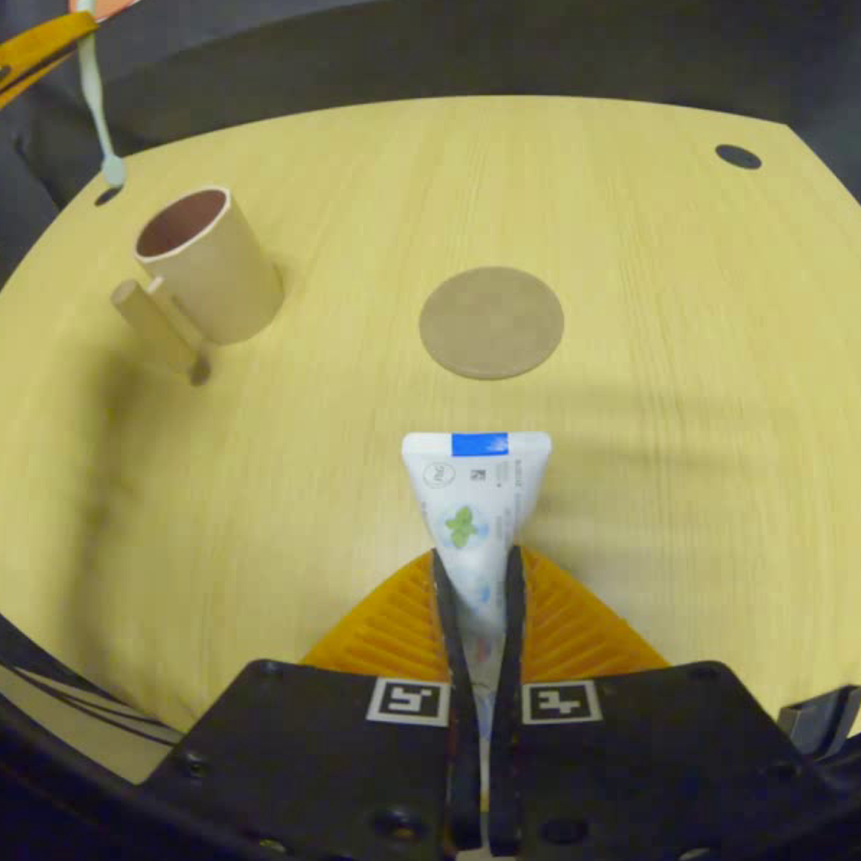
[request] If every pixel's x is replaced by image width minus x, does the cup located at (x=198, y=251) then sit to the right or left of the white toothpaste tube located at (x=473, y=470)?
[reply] right
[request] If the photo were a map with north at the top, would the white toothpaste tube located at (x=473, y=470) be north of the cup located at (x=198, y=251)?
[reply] no
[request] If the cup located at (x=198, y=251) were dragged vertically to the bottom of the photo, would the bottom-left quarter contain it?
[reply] yes
